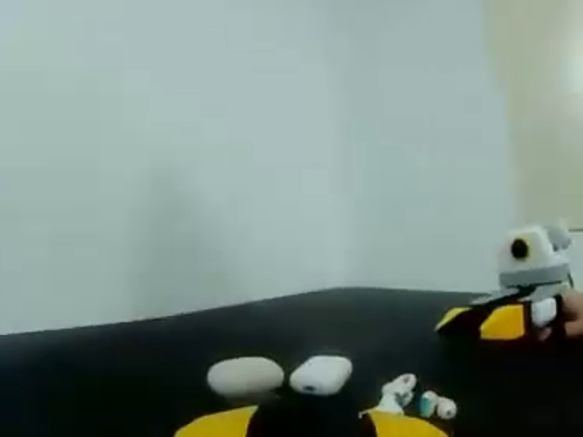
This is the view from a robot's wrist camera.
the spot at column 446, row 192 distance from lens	0.799 m
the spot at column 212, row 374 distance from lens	0.240 m
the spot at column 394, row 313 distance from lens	0.546 m
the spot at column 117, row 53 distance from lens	0.546 m
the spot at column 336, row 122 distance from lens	0.982 m
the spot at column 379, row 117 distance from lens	0.919 m
